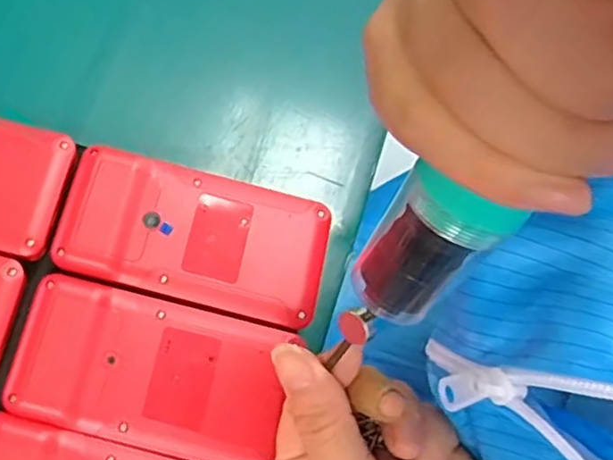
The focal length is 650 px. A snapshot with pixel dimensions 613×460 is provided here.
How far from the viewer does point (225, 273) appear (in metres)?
0.289

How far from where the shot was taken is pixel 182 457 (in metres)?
0.261

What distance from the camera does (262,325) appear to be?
0.941 ft

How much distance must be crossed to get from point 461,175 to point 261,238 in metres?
0.162

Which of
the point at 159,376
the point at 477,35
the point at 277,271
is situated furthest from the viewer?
the point at 277,271

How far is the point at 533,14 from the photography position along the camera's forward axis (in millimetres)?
119

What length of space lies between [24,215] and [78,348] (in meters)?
0.067

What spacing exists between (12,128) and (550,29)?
246 millimetres

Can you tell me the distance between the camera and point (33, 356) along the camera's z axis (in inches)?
10.09

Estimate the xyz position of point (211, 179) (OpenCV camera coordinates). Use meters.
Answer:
(-0.045, -0.023, 0.303)

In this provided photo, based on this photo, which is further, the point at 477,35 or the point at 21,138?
the point at 21,138

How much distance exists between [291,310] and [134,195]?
8.8cm

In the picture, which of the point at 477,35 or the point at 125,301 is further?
the point at 125,301

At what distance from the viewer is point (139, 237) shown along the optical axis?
28.3cm

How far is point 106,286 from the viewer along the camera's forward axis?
27.5cm

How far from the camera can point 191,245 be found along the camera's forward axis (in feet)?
0.947

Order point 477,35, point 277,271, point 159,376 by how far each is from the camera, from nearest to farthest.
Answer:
point 477,35 < point 159,376 < point 277,271

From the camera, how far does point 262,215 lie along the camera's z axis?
303 millimetres

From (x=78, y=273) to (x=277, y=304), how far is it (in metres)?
0.089

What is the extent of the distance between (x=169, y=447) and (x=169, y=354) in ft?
0.123

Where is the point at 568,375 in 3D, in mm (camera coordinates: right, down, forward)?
(65, 37, 180)

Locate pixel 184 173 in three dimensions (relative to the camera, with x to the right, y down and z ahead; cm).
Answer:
(-5.8, -2.6, 30.0)
